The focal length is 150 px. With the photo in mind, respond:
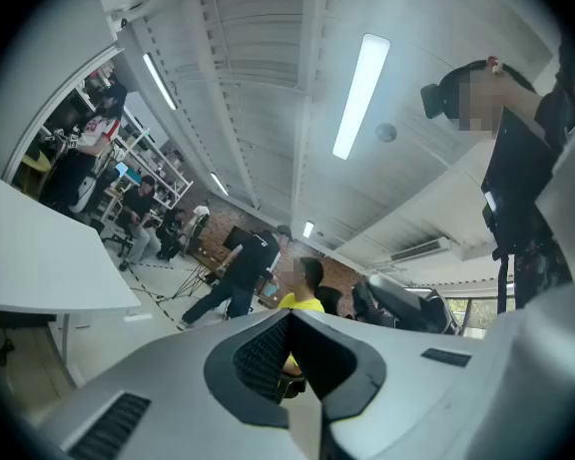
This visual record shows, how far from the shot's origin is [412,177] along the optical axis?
158.3 cm

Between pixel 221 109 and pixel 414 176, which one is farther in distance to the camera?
pixel 221 109

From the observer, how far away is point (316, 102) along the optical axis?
57.33 inches

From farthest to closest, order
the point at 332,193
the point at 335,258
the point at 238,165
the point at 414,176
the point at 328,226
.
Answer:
the point at 335,258 > the point at 328,226 > the point at 238,165 > the point at 332,193 > the point at 414,176

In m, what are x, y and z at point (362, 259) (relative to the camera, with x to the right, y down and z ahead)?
(2.577, 1.027, 4.827)

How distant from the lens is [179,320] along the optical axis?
1453mm

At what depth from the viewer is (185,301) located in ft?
6.401

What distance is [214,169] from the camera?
4528 millimetres

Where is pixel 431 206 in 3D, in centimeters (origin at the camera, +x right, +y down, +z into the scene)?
(214.7, -36.7, 174.0)

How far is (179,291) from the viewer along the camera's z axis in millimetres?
2094

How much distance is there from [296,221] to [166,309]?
158.94 inches

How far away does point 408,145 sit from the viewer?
4.256ft

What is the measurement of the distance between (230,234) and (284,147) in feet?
9.916

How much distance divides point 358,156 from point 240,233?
367.1 cm

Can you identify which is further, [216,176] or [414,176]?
[216,176]

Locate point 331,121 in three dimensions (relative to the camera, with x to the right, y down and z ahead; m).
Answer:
(0.533, -1.332, 1.589)

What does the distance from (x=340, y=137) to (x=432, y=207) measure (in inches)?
70.72

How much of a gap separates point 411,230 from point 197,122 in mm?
5126

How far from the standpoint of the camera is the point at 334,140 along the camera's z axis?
5.923 ft

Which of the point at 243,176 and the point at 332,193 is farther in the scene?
the point at 243,176

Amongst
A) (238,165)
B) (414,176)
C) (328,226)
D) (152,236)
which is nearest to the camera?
(414,176)

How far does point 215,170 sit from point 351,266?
568.4cm

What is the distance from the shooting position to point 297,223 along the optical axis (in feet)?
16.157
